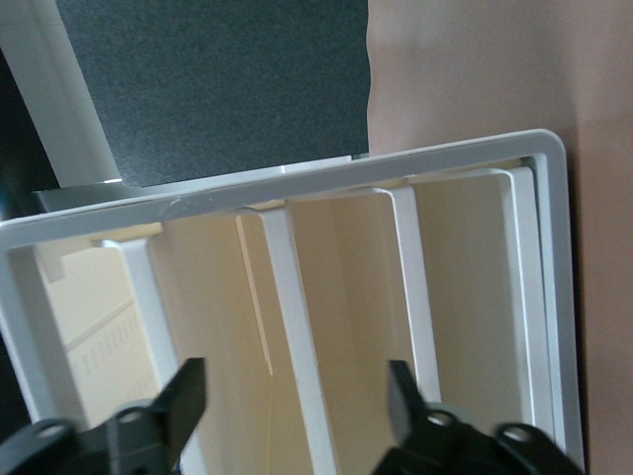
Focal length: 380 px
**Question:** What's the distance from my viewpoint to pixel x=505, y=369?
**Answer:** ~249 mm

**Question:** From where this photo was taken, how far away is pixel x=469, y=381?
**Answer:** ~259 mm

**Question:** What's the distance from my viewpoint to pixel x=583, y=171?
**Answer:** ~194 mm

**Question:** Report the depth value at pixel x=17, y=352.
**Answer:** ~183 mm

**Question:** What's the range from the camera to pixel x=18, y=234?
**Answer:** ~175 mm

